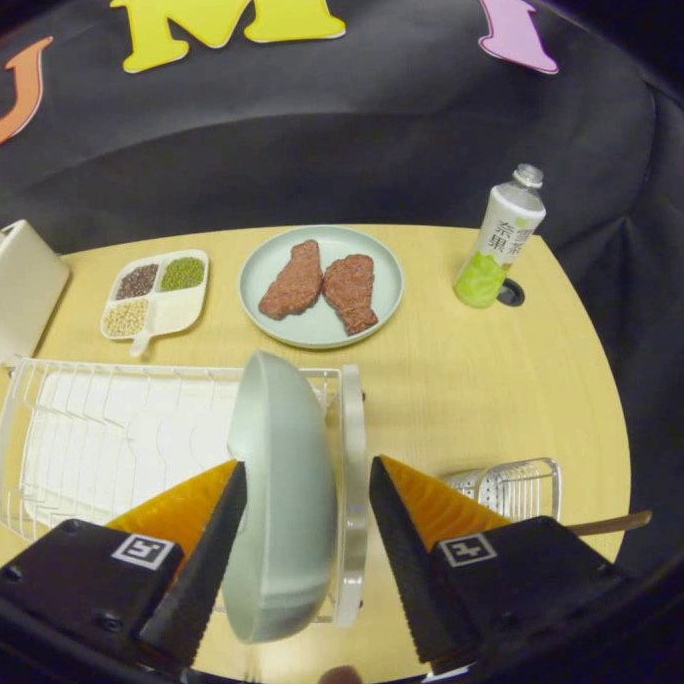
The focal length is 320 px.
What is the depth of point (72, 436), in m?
0.31
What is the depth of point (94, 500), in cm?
25.9
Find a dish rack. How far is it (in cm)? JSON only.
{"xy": [112, 431], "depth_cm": 31.6}
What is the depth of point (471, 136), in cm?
41.1
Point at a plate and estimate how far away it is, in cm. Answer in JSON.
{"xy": [312, 331], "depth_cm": 39.0}
